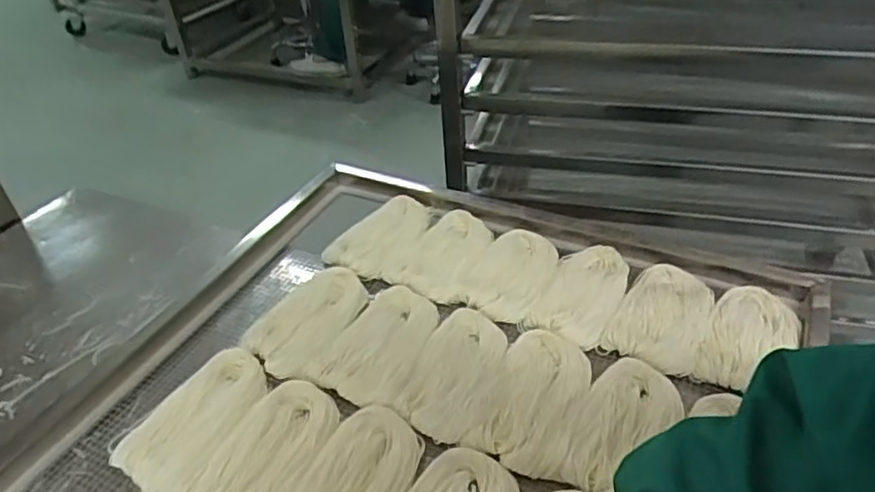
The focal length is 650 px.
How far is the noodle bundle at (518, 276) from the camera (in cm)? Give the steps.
Edges: (538, 234), (486, 315)
Physical size ≈ 10.4 cm
Size in pixels = √((538 − 486)² + (315 − 234)²) = 96 px
Distance from the camera = focal length × physical size ÷ size in pixels = 650 × 10.4 ÷ 96 = 70.4 cm
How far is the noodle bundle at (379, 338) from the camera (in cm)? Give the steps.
Edges: (410, 289), (349, 401)
Physical size ≈ 12.3 cm
Size in pixels = √((410 − 349)² + (401 − 289)²) = 128 px
Distance from the camera = focal length × physical size ÷ size in pixels = 650 × 12.3 ÷ 128 = 62.5 cm
